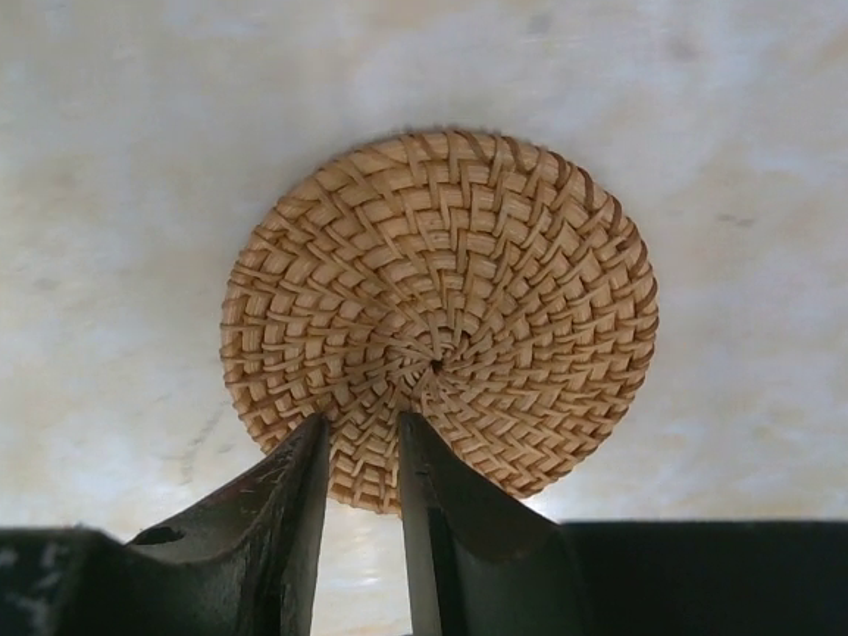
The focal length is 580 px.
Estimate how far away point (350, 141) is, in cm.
12.2
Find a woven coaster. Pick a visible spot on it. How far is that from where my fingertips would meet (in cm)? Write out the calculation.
Where the fingertips would meet: at (363, 425), depth ≈ 14.9 cm
Woven coaster: at (454, 276), depth ≈ 13.4 cm
Ahead = object depth - fingertip depth = 13.4 - 14.9 = -1.5 cm
Right of the fingertips ≈ 2.2 cm
Down from the fingertips ≈ -3.6 cm
Straight-line distance = sqrt(ahead^2 + right^2 + down^2) = sqrt((-1.5)^2 + 2.2^2 + (-3.6)^2) = 4.5 cm
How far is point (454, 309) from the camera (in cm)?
13.8
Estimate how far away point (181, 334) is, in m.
0.142
